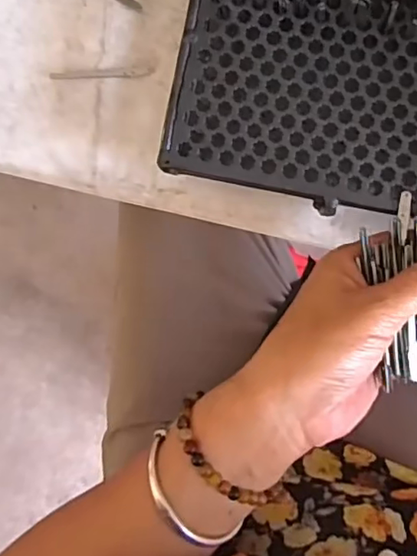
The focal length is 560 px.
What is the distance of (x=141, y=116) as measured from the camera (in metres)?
0.361

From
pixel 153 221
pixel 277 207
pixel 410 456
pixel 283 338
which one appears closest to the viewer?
pixel 283 338

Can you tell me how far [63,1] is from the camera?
0.361 metres

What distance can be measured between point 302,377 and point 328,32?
7.11 inches

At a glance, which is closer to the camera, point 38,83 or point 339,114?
point 339,114

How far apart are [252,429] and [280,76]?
0.586 feet

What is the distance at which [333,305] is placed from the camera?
260mm

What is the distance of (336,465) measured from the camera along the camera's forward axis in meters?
0.402

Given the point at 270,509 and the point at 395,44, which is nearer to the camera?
the point at 395,44

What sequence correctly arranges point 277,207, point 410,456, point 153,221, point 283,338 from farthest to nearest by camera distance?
point 153,221, point 410,456, point 277,207, point 283,338

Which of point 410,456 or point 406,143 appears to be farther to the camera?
point 410,456

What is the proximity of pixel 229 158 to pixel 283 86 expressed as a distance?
0.049 meters

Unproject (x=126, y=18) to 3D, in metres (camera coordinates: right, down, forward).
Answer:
(-0.055, -0.173, 0.356)

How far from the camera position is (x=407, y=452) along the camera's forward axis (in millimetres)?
399

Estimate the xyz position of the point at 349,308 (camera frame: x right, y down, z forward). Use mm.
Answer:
(66, 13, 257)

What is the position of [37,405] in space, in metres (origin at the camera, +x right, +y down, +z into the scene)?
(-0.301, 0.218, 1.089)

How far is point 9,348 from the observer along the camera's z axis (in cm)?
108.5

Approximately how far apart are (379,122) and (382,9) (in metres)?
0.063

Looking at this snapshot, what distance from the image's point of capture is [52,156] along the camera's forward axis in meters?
0.377

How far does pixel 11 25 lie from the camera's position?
37.2 cm

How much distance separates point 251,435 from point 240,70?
0.603 feet

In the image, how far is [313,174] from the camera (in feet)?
0.955

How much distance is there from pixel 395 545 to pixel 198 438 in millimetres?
149
